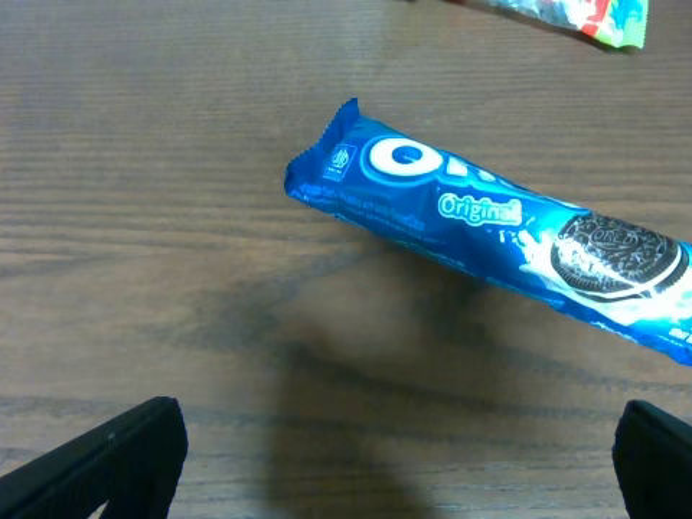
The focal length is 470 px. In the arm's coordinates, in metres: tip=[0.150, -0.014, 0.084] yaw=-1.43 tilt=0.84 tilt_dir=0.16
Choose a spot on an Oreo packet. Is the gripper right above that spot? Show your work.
Oreo packet: at (630, 280)
Spot straight below the gripper: (396, 438)
Gap right in the image ≈ 0.083 m
Gap up in the image ≈ 0.053 m
Image right, in the arm's axes = (cos(yaw), sin(yaw)) = (cos(-1.43), sin(-1.43)) = (0.140, -0.990)
Image up, in the arm's axes = (-sin(yaw), cos(yaw)) = (0.990, 0.140)
Move = gap right × image right + gap up × image up = 0.083 × (0.140, -0.990) + 0.053 × (0.990, 0.140) = (0.064, -0.075) m
Goal = tip + move = (0.150, -0.014) + (0.064, -0.075) = (0.214, -0.089) m
Distance to move = √(0.064² + (-0.075)²) = 0.099 m
Lined up (within 0.02 m)? 0.099 ≥ 0.02, so no
